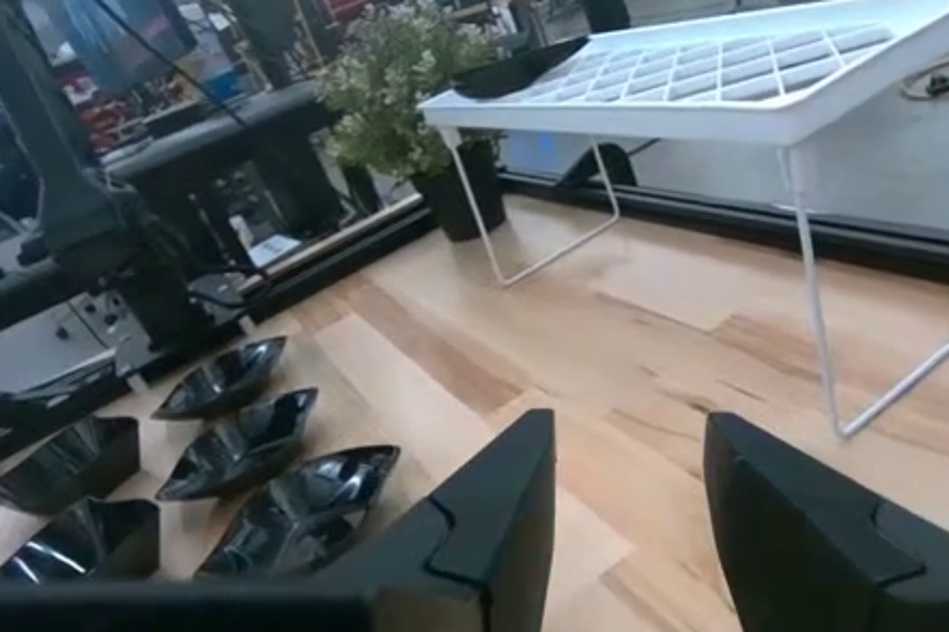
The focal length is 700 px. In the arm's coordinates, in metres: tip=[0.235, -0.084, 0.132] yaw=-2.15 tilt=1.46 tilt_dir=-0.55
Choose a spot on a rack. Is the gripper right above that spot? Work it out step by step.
Rack: pixel (739, 69)
Where the gripper would land: below the picture
Error right in the picture ≈ 0.073 m
Error up in the picture ≈ 0.250 m
Picture right, in the arm's axes = (cos(yaw), sin(yaw)) = (cos(-2.15), sin(-2.15)) = (-0.547, -0.837)
Picture up, in the arm's axes = (-sin(yaw), cos(yaw)) = (0.837, -0.547)
Move = error right × picture right + error up × picture up = 0.073 × (-0.547, -0.837) + 0.250 × (0.837, -0.547) = (0.169, -0.198) m
Goal = tip + move = (0.235, -0.084) + (0.169, -0.198) = (0.404, -0.282) m
Length of the move = √(0.169² + (-0.198)²) = 0.260 m
Lined up (within 0.02 m)? 0.260 ≥ 0.02, so no
